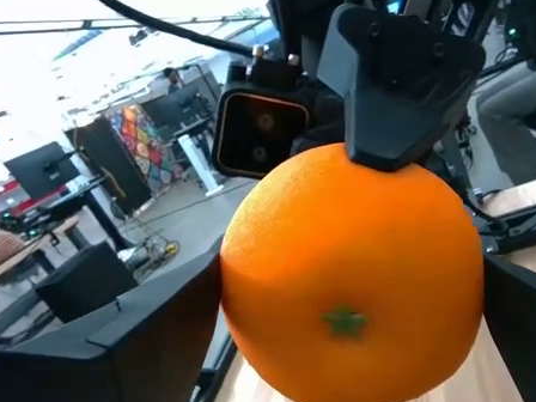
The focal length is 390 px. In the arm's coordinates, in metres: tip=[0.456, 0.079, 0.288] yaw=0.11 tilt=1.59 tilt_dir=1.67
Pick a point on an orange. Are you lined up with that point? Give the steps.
Orange: at (352, 273)
Spot straight below the gripper: (357, 272)
Gap right in the picture ≈ 0.001 m
Gap up in the picture ≈ -0.018 m
Picture right, in the arm's axes = (cos(yaw), sin(yaw)) = (cos(0.11), sin(0.11)) = (0.994, 0.110)
Picture up, in the arm's axes = (-sin(yaw), cos(yaw)) = (-0.110, 0.994)
Move = gap right × picture right + gap up × picture up = 0.001 × (0.994, 0.110) + (-0.018) × (-0.110, 0.994) = (0.003, -0.018) m
Target = tip + move = (0.456, 0.079) + (0.003, -0.018) = (0.459, 0.061) m
Length of the move = √(0.003² + (-0.018)²) = 0.018 m
Lined up (within 0.02 m)? 0.018 < 0.02, so yes
